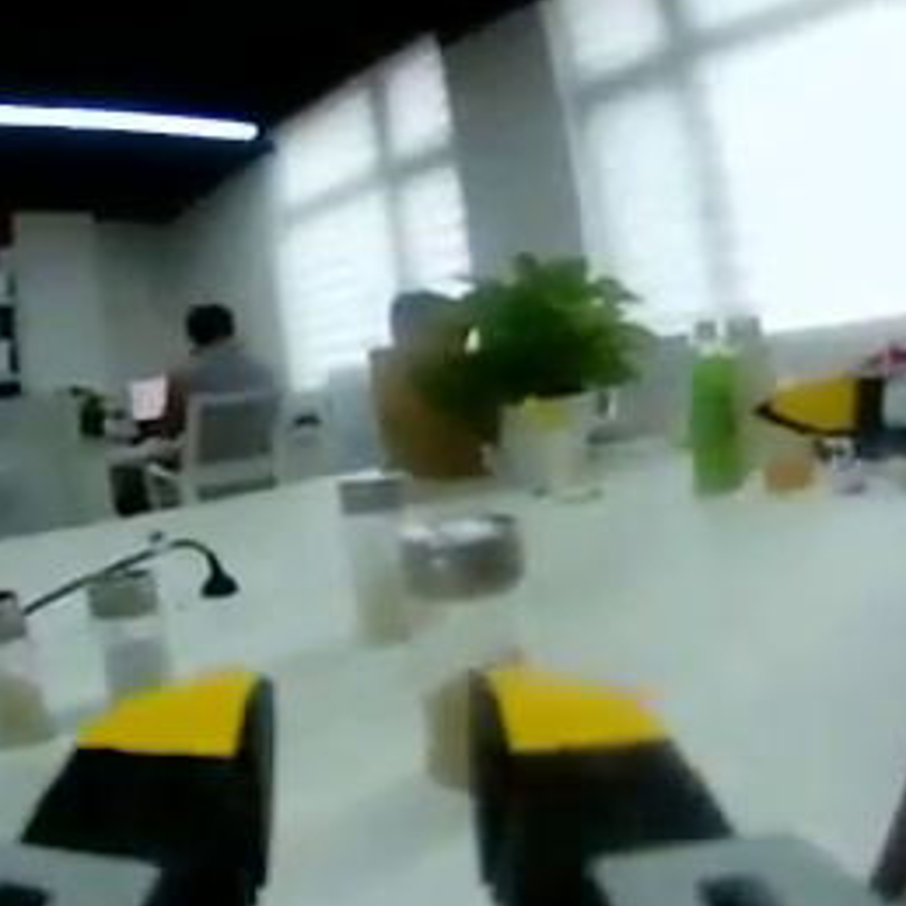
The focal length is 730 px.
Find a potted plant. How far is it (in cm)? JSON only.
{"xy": [554, 337], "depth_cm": 112.6}
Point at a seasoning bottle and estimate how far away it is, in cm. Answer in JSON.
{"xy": [463, 564], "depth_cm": 29.8}
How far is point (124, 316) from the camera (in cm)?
526.4
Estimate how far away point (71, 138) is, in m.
4.527
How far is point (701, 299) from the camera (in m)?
2.598
